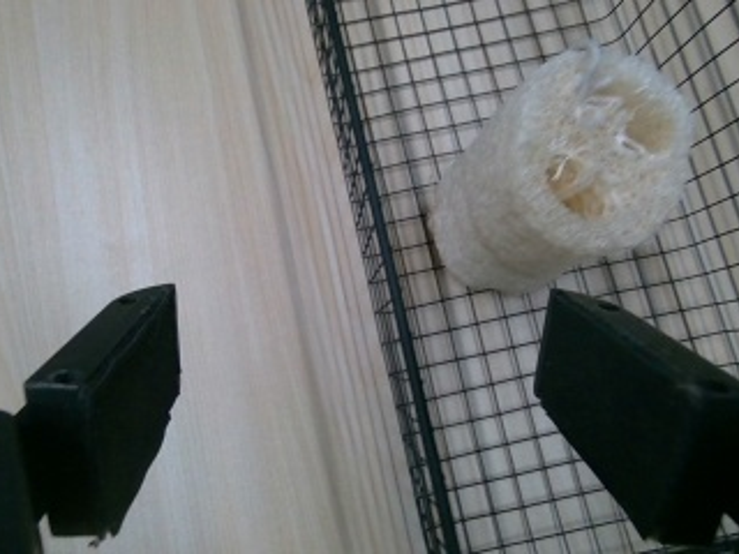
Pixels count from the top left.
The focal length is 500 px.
> Is the pale loofah sponge lost if only the left half of the frame is kept?
Yes
> If I flick the pale loofah sponge sideways toward whichever left-or-right border of the image is farthest, does it go right or left?
Left
